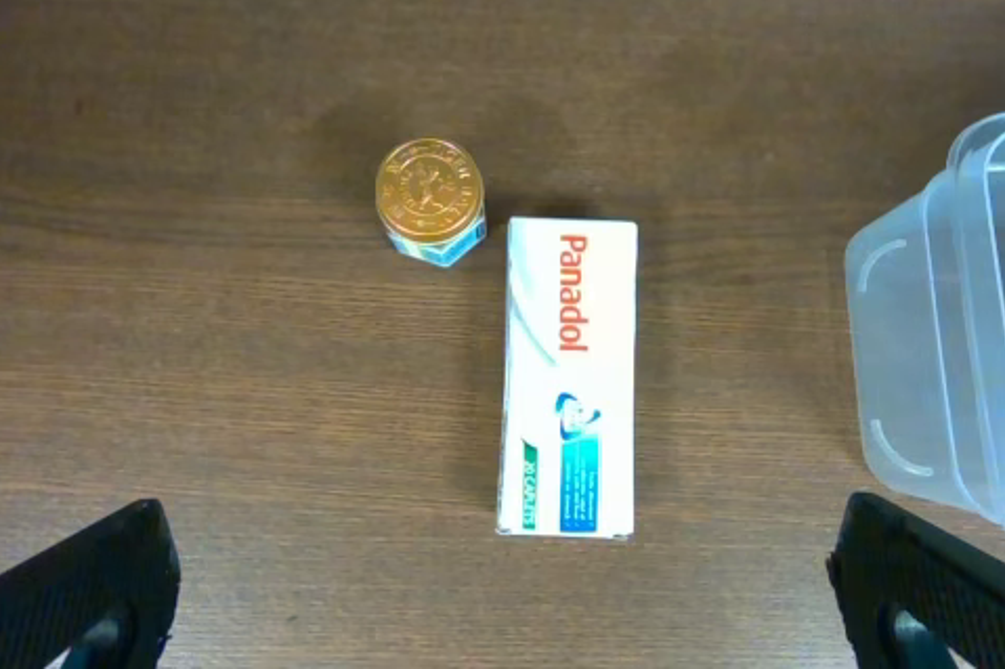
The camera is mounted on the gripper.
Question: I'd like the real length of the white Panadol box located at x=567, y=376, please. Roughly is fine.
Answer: 12 centimetres

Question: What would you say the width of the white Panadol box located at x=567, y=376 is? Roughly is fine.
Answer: 5 centimetres

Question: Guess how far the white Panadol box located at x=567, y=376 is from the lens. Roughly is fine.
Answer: 26 centimetres

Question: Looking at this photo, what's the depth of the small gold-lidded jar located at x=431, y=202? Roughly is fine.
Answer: 25 centimetres

